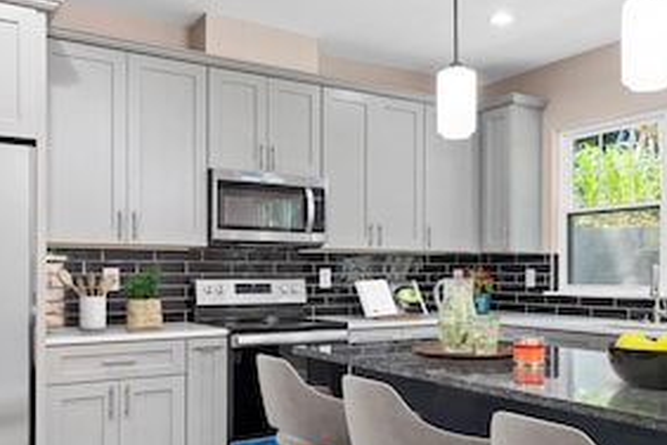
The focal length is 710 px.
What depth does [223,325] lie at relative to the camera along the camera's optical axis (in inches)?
160

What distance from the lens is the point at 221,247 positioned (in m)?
4.51

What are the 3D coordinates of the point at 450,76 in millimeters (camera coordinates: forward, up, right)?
(2553, 515, 423)

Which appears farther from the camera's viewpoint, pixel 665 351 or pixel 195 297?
pixel 195 297

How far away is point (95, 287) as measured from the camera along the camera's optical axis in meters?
4.05

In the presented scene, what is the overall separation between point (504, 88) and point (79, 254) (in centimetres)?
337

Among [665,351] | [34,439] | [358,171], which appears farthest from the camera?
[358,171]

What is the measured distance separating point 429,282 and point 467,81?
307 centimetres

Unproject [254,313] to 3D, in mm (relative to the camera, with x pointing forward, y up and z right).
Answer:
(4594, -592, -500)

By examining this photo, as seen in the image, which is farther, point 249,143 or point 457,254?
point 457,254

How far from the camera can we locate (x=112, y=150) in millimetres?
3955

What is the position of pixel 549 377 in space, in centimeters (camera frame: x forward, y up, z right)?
(198, -44, 62)

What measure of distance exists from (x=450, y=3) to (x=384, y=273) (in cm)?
202

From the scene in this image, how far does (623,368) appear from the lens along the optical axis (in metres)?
1.78

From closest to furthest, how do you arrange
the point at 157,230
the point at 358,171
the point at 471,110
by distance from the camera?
1. the point at 471,110
2. the point at 157,230
3. the point at 358,171

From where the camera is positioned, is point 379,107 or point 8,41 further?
point 379,107

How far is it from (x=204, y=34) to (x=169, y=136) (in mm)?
668

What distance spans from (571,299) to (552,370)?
9.74 feet

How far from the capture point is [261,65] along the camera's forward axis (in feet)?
14.4

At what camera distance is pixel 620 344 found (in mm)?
1817

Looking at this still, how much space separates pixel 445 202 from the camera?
5190 mm

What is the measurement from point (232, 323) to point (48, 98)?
5.06 ft

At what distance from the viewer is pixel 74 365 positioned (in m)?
3.47
